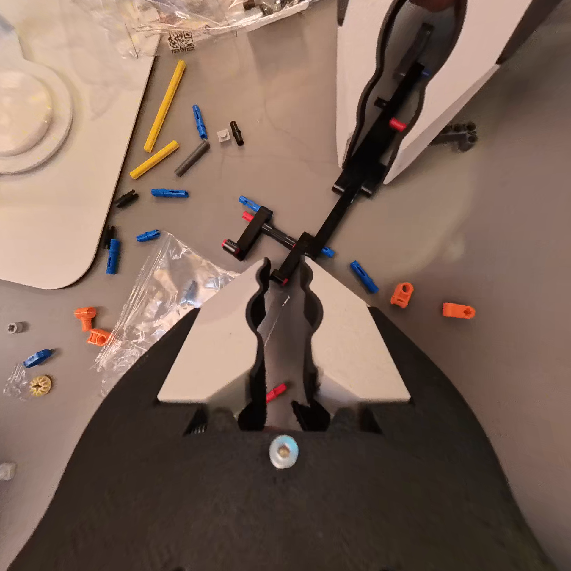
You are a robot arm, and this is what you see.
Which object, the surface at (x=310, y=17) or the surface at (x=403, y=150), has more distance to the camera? surface at (x=310, y=17)
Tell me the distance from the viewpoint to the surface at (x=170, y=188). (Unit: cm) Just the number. 16.9
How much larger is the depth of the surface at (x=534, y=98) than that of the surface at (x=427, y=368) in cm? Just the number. 9.1
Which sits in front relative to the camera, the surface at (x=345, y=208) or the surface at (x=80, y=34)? surface at (x=345, y=208)
